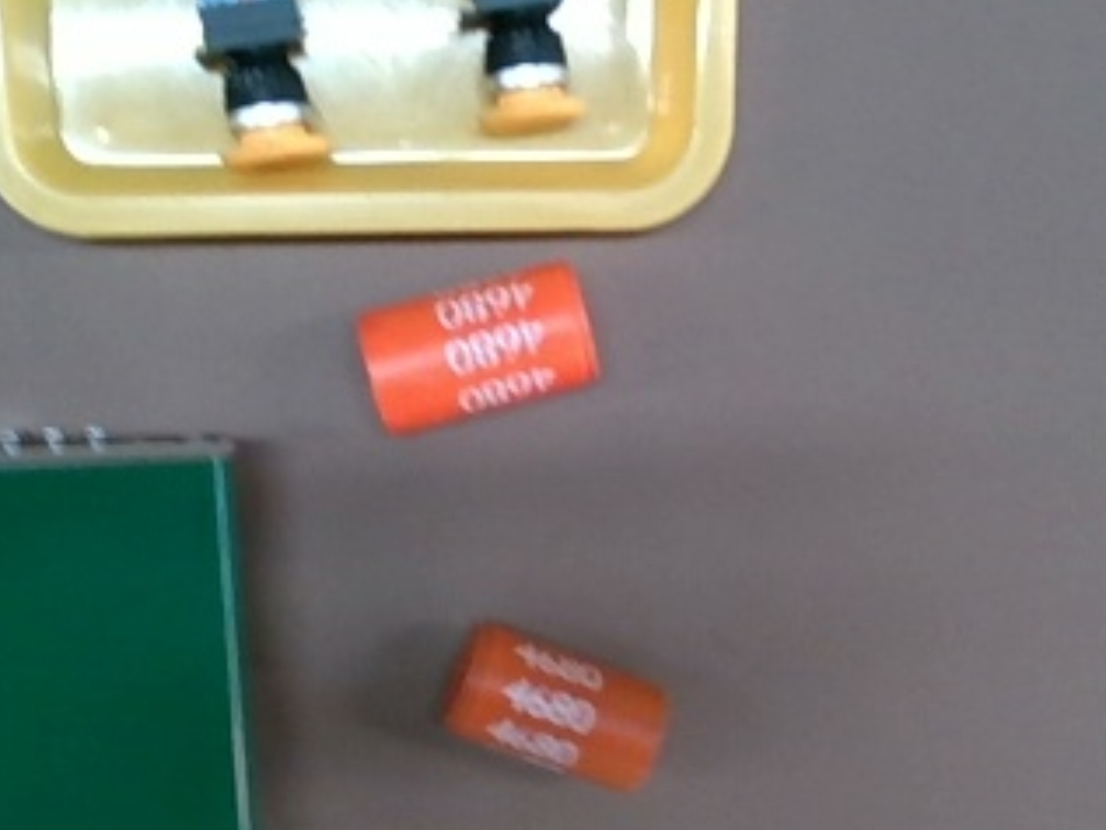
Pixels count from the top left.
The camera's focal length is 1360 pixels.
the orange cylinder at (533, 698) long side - 8.5 centimeters.
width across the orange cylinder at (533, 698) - 4.5 centimeters.
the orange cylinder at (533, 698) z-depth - 51.8 centimeters.
